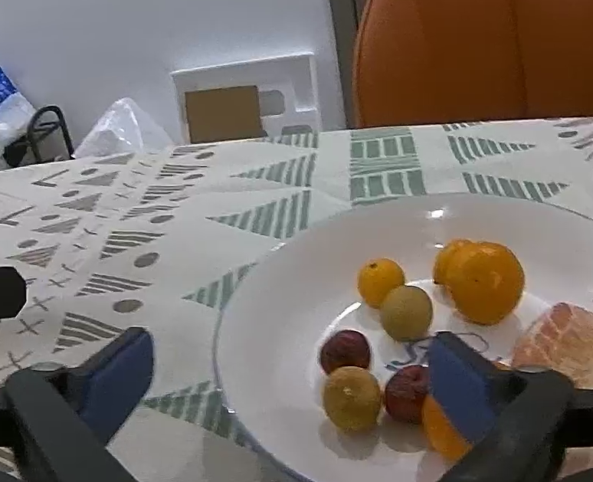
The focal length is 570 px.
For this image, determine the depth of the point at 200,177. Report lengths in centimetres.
About 50.0 centimetres.
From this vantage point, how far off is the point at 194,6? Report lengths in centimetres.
166.5 centimetres, roughly.
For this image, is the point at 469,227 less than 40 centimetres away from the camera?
Yes
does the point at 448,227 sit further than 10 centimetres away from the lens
Yes
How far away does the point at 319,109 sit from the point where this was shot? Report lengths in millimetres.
Close to 1772 millimetres.
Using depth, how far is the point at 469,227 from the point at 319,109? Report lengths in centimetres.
About 151.7 centimetres.
